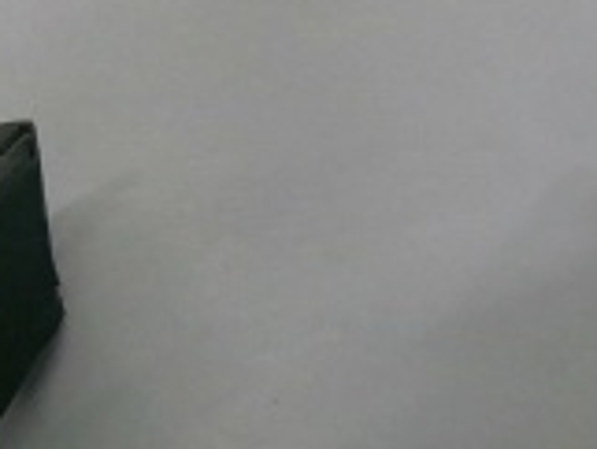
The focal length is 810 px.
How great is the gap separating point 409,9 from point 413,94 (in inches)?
0.58

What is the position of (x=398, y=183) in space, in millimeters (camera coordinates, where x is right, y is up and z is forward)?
(14, 6, 110)

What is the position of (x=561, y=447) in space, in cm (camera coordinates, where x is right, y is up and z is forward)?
(3.2, -2.7, 9.8)

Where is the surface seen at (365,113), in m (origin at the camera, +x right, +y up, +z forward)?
(0.010, 0.016, 0.114)

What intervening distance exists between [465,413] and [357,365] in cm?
1.4

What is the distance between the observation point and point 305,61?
117 mm

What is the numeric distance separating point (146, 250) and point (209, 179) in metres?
0.01

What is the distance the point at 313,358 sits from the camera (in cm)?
10.2

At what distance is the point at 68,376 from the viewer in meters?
0.10

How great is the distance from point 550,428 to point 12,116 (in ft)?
0.27

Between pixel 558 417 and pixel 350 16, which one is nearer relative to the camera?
pixel 558 417

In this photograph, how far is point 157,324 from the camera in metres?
0.10

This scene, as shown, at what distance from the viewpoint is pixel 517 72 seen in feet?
0.38

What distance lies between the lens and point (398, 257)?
106 millimetres

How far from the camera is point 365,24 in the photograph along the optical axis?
0.392 ft

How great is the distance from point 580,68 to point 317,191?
1.72 inches

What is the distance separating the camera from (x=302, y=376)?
0.10m

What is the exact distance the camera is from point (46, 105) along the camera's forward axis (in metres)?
0.11

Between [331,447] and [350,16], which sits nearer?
[331,447]

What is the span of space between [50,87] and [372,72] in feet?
0.15

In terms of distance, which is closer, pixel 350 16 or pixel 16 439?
pixel 16 439
